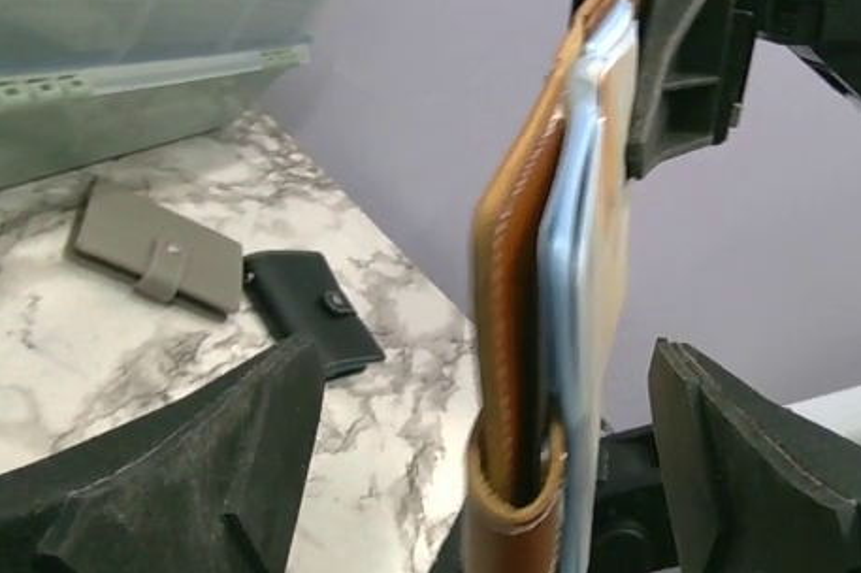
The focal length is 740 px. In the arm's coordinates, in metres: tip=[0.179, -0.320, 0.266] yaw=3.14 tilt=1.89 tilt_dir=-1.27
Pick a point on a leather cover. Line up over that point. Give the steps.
Leather cover: at (291, 285)
Going straight down, the gripper lands: below the image
Gap right in the image ~ -0.011 m
Gap up in the image ~ 0.349 m
Image right, in the arm's axes = (cos(yaw), sin(yaw)) = (cos(3.14), sin(3.14)) = (-1.000, 0.002)
Image up, in the arm's axes = (-sin(yaw), cos(yaw)) = (-0.002, -1.000)
Move = gap right * image right + gap up * image up = -0.011 * (-1.000, 0.002) + 0.349 * (-0.002, -1.000) = (0.010, -0.349) m
Target = tip + move = (0.179, -0.320) + (0.010, -0.349) = (0.189, -0.669) m
Length of the move = sqrt(0.010**2 + (-0.349)**2) = 0.349 m
Already lined up (within 0.02 m)? 0.349 >= 0.02, so no
